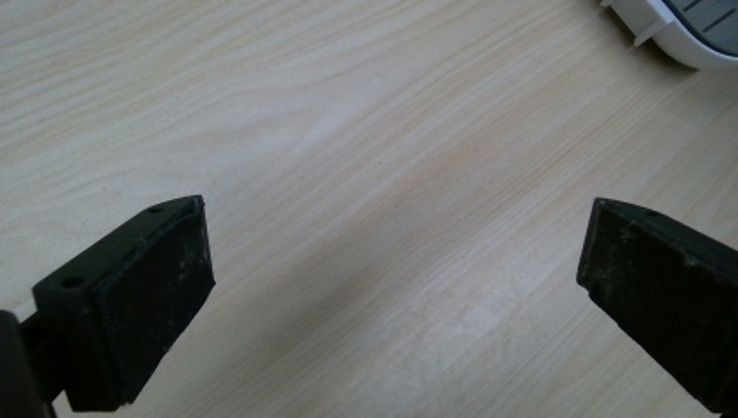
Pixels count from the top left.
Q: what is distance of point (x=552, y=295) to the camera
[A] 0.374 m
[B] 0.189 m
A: B
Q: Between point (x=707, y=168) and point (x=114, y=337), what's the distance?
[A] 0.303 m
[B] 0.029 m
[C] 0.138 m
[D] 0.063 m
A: A
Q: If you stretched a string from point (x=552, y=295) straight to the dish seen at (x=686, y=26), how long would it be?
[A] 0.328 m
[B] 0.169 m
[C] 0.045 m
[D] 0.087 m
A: B
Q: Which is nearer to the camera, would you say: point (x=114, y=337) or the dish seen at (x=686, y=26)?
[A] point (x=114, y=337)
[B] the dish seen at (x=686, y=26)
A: A
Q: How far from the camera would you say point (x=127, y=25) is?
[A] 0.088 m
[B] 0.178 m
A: B
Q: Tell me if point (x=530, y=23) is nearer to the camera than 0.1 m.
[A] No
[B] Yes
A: A
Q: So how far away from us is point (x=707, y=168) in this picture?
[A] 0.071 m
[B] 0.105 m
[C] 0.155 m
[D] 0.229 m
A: D
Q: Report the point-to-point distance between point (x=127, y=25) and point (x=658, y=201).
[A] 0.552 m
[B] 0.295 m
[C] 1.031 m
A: B
